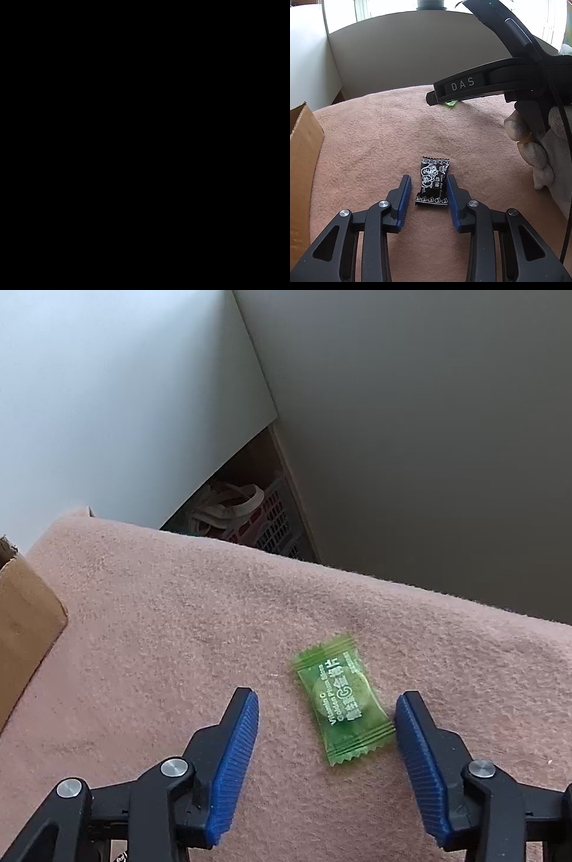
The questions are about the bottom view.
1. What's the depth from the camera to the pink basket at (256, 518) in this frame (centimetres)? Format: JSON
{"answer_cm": 72.2}
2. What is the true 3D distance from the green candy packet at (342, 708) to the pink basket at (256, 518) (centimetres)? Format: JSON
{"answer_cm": 64.8}
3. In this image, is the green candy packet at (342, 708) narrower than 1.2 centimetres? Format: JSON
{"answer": false}
